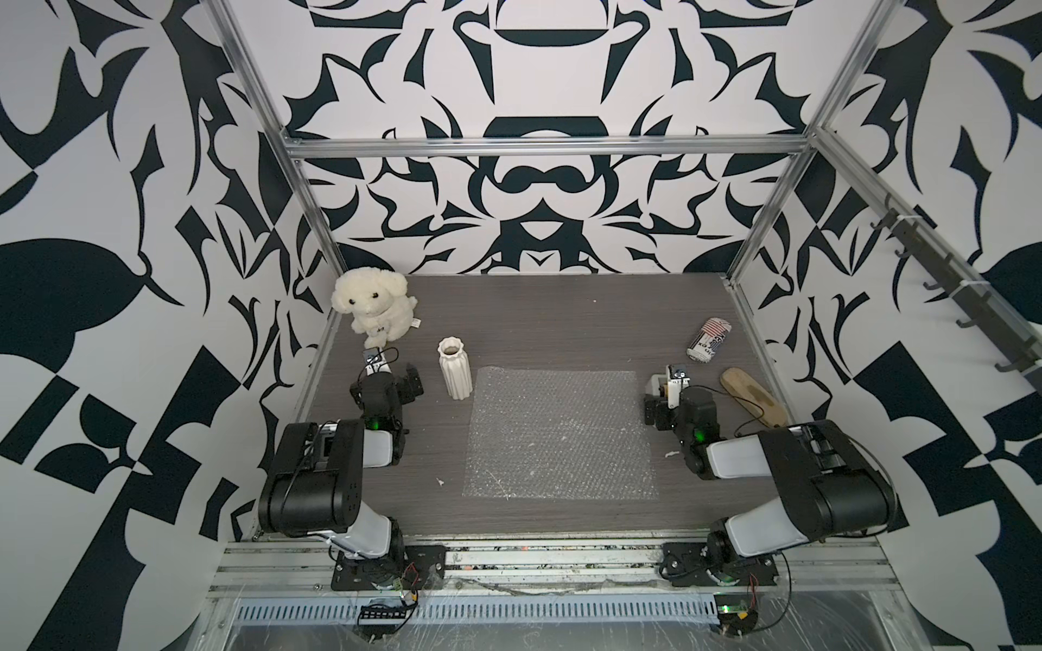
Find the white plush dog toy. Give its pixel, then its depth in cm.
(378, 303), 94.8 cm
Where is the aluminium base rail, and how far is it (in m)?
(474, 582), 0.742 m
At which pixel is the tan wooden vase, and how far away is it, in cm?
(750, 394), 94.9 cm
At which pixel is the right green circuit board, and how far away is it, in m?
(738, 610), 0.713 m
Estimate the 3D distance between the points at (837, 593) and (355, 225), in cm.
133.1
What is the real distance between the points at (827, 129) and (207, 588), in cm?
152.6
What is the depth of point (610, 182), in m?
1.041
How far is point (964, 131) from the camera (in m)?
0.629
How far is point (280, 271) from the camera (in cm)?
95.8
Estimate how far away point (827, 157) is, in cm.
86.6
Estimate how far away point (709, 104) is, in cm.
89.1
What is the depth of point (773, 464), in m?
0.509
